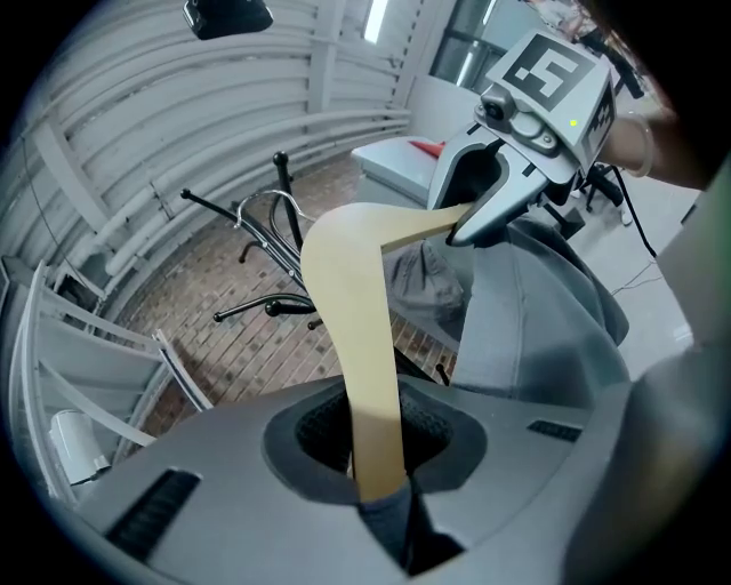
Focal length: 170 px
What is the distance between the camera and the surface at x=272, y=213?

36.3 centimetres

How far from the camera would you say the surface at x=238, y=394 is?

54.4 centimetres

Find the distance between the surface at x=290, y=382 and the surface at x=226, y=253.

78.3 centimetres

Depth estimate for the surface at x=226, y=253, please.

80.6 centimetres

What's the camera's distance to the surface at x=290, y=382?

61.9 centimetres

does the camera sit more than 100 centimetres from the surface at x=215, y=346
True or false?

false

